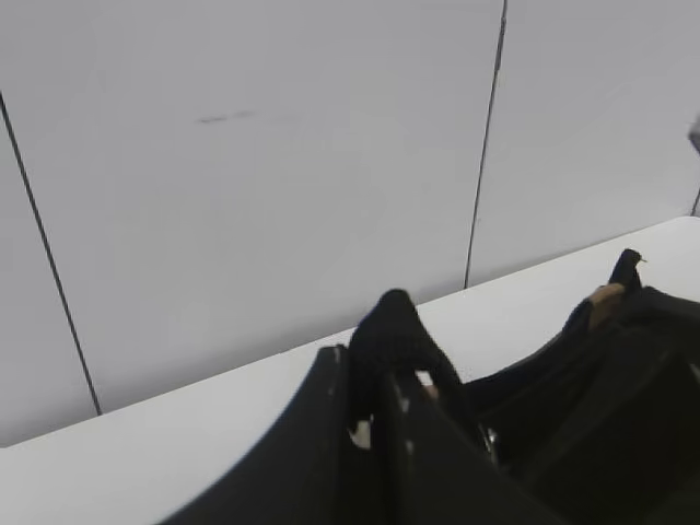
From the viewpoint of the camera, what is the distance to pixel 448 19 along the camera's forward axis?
440 millimetres

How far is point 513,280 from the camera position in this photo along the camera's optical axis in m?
0.601

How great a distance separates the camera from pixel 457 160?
0.512 m

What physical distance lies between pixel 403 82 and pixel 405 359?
376 mm

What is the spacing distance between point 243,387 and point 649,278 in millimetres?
459

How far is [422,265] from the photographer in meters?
0.559

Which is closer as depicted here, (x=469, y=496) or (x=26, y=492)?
(x=469, y=496)

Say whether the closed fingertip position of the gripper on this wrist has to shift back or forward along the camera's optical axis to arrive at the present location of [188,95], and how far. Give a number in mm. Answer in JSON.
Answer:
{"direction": "forward", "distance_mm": 253}

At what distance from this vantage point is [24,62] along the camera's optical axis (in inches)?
12.67

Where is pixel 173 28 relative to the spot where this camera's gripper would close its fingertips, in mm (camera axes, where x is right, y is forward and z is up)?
(-117, 230, 174)

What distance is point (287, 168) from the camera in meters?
0.433

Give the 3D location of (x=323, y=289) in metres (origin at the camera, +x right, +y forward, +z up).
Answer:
(-0.026, 0.513, -0.043)

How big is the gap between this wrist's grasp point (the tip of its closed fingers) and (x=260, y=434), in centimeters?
33.0

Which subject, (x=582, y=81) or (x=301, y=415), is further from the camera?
(x=582, y=81)

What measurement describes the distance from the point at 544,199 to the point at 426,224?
0.155 metres

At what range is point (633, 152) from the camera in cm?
62.8

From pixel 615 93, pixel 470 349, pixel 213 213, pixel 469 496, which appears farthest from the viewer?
pixel 615 93

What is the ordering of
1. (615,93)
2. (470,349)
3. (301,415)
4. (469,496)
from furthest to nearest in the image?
1. (615,93)
2. (470,349)
3. (301,415)
4. (469,496)

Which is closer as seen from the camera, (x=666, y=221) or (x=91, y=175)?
(x=91, y=175)

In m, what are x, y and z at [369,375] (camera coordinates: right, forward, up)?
(0.004, 0.104, -0.025)

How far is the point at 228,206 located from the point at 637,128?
46.9 centimetres

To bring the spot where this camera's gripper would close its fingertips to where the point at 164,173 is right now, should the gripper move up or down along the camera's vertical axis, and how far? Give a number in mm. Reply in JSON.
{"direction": "up", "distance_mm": 87}

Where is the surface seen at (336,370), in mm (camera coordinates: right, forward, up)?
(-3, 104, -24)

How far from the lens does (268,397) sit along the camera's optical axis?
45.4cm

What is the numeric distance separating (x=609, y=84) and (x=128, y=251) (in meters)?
0.489

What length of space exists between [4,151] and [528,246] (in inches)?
20.19

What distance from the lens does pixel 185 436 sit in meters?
0.420
